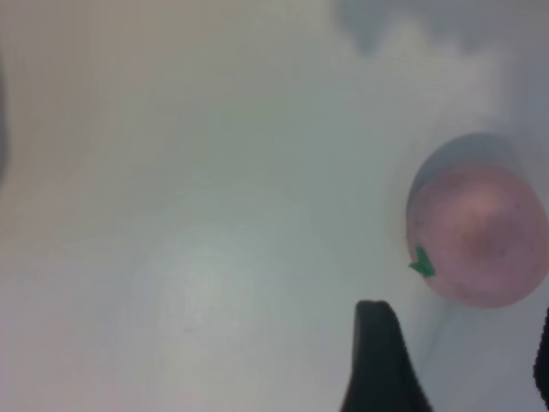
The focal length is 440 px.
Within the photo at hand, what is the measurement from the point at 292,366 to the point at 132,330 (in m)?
0.096

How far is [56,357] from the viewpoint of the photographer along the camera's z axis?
0.851 feet

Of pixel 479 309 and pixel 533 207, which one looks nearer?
pixel 533 207

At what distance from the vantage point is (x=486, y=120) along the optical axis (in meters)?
0.244

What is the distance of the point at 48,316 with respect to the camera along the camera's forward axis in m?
0.257

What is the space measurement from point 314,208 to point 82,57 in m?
0.150

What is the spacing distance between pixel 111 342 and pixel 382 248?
0.167 m

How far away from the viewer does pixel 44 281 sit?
0.835 ft

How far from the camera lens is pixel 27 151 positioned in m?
0.245

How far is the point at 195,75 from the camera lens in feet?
0.789

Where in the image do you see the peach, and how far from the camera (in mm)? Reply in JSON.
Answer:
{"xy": [479, 236], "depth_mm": 206}

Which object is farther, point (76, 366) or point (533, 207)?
point (76, 366)

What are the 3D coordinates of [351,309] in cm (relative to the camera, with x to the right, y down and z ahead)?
(4.3, 6.6, 25.8)

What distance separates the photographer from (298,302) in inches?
10.11

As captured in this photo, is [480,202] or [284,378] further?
[284,378]

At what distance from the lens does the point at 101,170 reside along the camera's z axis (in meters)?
0.247

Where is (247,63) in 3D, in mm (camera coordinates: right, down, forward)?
(-16, -72, 240)

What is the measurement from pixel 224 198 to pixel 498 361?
0.617ft
